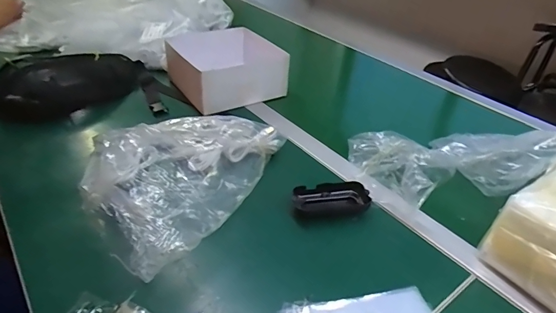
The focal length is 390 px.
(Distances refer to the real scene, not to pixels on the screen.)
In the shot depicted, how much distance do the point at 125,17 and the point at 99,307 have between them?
0.730 metres

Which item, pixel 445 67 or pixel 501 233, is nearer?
pixel 501 233

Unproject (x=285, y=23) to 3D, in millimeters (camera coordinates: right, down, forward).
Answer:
(35, -621, 1798)

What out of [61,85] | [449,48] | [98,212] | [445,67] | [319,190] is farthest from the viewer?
[449,48]

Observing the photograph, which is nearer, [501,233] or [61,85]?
[501,233]

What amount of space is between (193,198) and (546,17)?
2441 millimetres

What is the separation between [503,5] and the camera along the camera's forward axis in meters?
2.211

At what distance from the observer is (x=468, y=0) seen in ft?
7.431

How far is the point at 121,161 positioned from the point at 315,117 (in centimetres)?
186.7

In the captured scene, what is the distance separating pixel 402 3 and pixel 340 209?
2148 mm

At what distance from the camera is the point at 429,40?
2462mm

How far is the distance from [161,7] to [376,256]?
0.875m

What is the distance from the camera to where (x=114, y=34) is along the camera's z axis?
3.046 feet

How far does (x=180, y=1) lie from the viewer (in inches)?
44.36

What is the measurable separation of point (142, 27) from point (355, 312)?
2.598ft

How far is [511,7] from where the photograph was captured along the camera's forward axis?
7.232ft

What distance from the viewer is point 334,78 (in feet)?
7.803

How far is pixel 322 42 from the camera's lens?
212.4cm

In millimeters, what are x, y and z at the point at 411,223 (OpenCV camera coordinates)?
(192, 97, 555)

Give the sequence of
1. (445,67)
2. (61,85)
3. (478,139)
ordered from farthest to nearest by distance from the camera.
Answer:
(445,67), (61,85), (478,139)

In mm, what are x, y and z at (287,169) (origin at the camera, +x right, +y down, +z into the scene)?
(17, 23, 690)

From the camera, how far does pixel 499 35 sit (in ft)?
7.523

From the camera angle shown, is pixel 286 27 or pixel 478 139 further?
pixel 286 27
